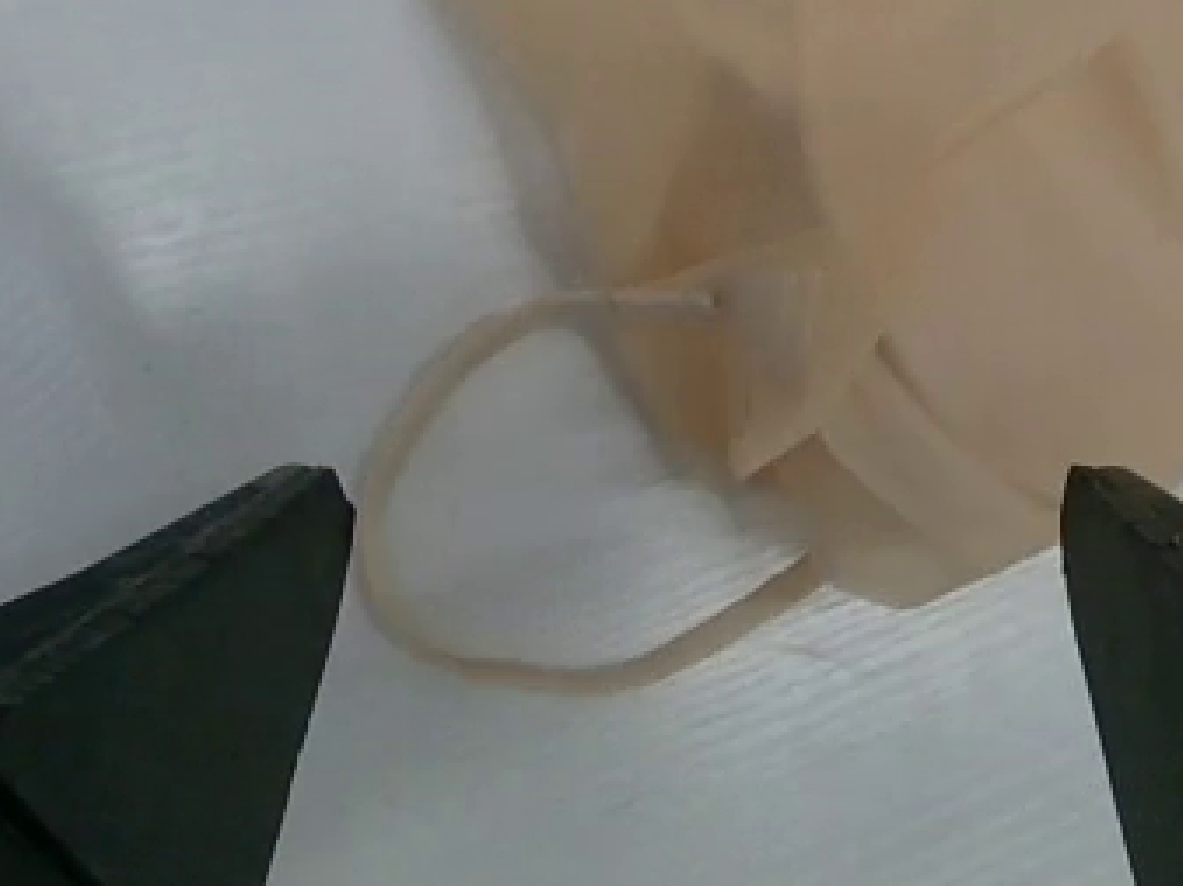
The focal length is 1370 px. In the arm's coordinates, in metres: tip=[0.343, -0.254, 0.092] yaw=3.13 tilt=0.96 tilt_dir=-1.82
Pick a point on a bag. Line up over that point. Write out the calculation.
Bag: pixel (950, 15)
Spot straight below the gripper: (564, 455)
Gap right in the image ≈ 0.049 m
Gap up in the image ≈ 0.066 m
Image right, in the arm's axes = (cos(yaw), sin(yaw)) = (cos(3.13), sin(3.13)) = (-1.000, 0.012)
Image up, in the arm's axes = (-sin(yaw), cos(yaw)) = (-0.012, -1.000)
Move = gap right × image right + gap up × image up = 0.049 × (-1.000, 0.012) + 0.066 × (-0.012, -1.000) = (-0.050, -0.065) m
Goal = tip + move = (0.343, -0.254) + (-0.050, -0.065) = (0.293, -0.319) m
Length of the move = √((-0.050)² + (-0.065)²) = 0.082 m
Lined up already (within 0.02 m)? 0.082 ≥ 0.02, so no
